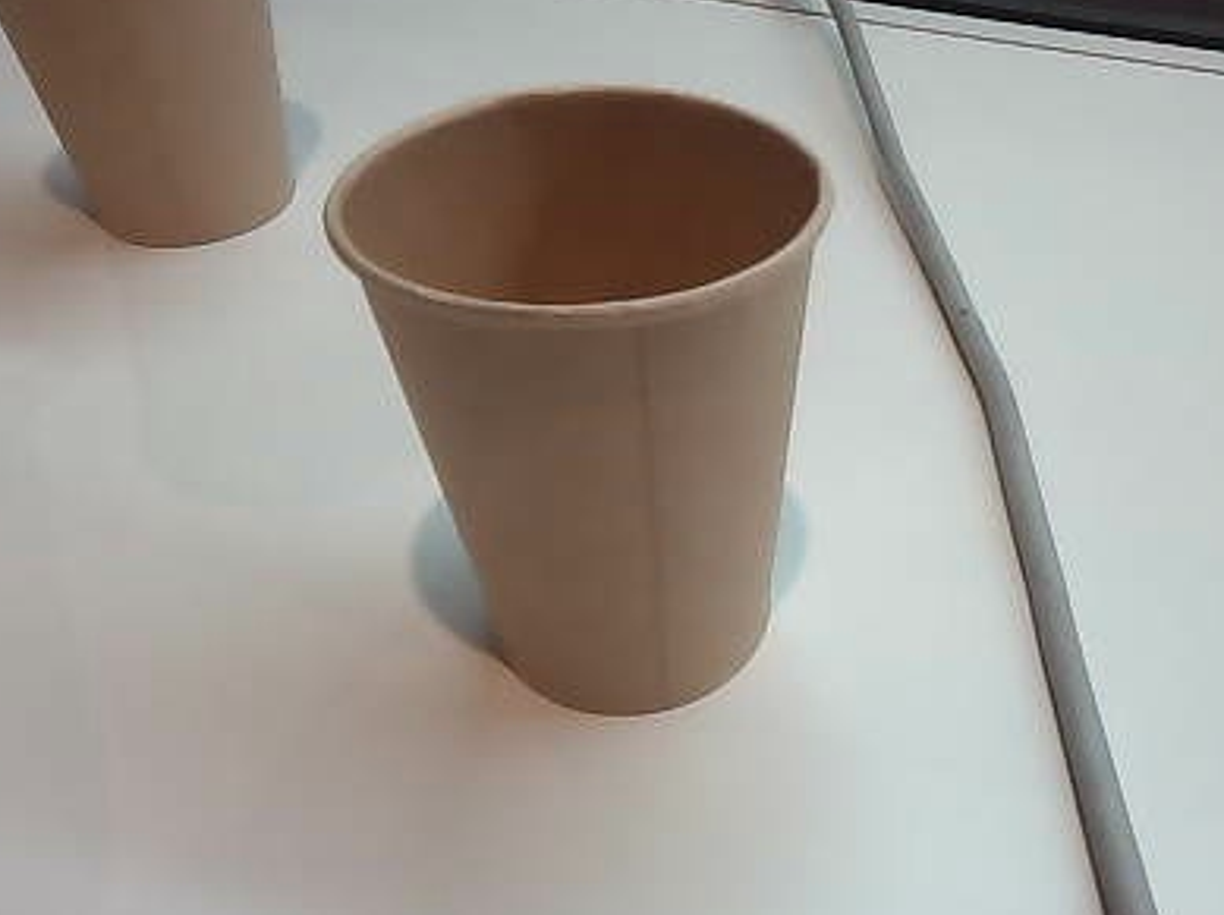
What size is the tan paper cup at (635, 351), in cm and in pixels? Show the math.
Real size ≈ 10.8 cm
Opposite edges: (530, 93), (758, 649)
Apparent size = √((758 − 530)² + (649 − 93)²) = 601 px
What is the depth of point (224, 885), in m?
0.23
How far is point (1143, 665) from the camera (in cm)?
27.0
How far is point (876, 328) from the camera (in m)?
0.36
